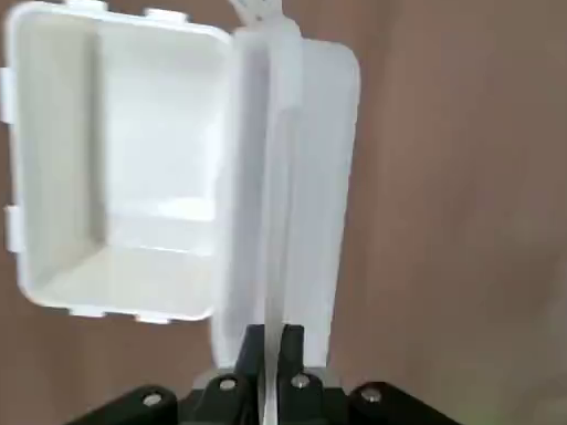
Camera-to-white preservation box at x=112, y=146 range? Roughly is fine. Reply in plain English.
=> Relative to the camera, the white preservation box at x=112, y=146 sits at a depth of 400mm.
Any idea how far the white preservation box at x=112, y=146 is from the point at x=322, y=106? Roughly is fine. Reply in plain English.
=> Going straight from the white preservation box at x=112, y=146 to the point at x=322, y=106 covers 304mm.
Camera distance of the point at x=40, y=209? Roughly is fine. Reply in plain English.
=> The point at x=40, y=209 is at a depth of 331mm.
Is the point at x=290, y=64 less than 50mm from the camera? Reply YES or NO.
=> NO
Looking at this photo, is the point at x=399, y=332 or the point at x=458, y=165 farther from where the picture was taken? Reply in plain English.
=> Of the point at x=399, y=332 and the point at x=458, y=165, the one farther from the camera is the point at x=399, y=332.
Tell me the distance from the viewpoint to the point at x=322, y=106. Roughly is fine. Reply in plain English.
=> Judging by eye, the point at x=322, y=106 is 151mm from the camera.
